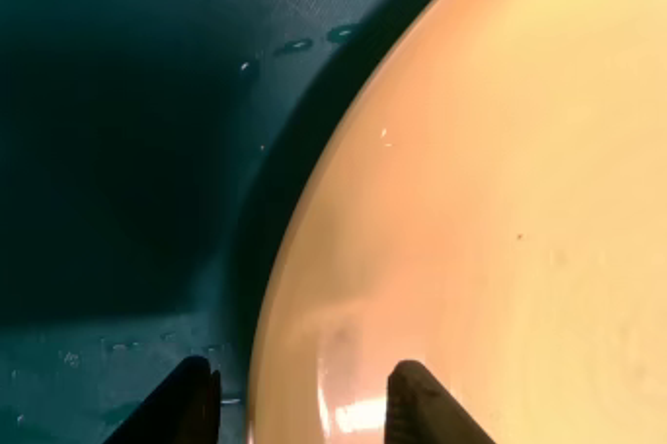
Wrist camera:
Would the hand remain short of the yellow-green plate at (613, 164) following a 1 cm forward move along its axis? Yes or no? Answer: Yes.
The gripper should point straight at the yellow-green plate at (613, 164). How far must it move in each in-plane direction in cm? Use a full sentence. Answer: Aligning the claw with the yellow-green plate at (613, 164) in the gripper's own frame takes 6 cm right and 2 cm up.
